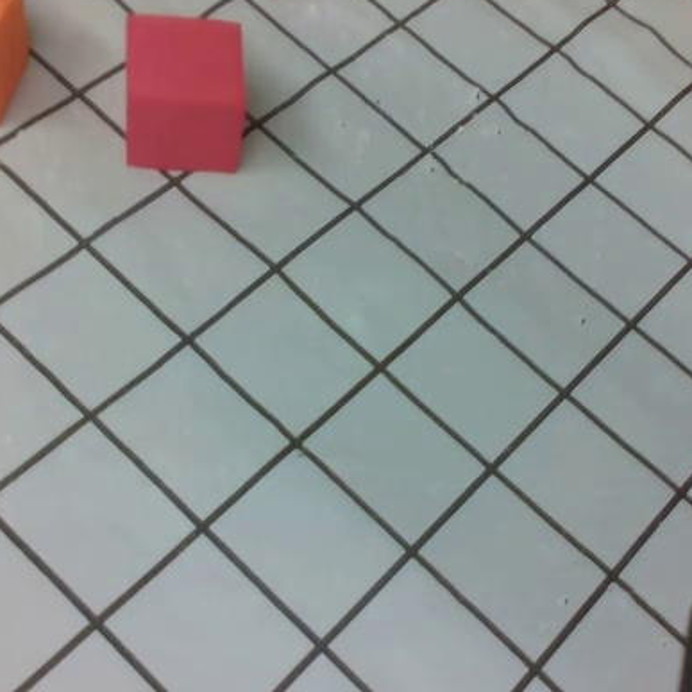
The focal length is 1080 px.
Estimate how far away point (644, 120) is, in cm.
42.7
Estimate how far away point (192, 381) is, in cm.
33.8
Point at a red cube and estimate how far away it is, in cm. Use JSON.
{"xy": [188, 93], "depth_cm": 34.6}
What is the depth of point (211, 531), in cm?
31.7
